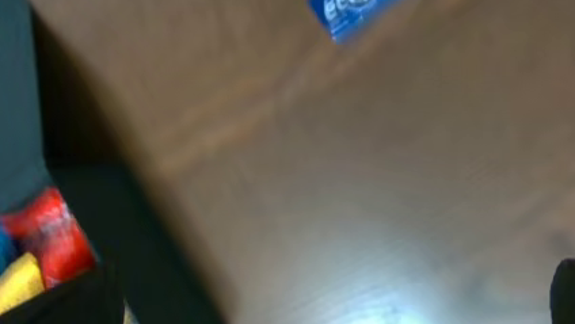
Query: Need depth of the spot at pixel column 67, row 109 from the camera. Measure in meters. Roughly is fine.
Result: 0.40 meters.
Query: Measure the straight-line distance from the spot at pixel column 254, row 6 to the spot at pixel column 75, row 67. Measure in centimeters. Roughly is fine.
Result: 17 centimeters.
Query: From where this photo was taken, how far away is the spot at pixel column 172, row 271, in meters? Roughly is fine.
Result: 0.37 meters.
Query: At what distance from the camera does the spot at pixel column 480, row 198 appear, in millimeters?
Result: 312 millimeters.
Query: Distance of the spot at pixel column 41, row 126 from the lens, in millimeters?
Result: 335 millimeters.
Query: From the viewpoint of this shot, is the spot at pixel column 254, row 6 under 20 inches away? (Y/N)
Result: Y.
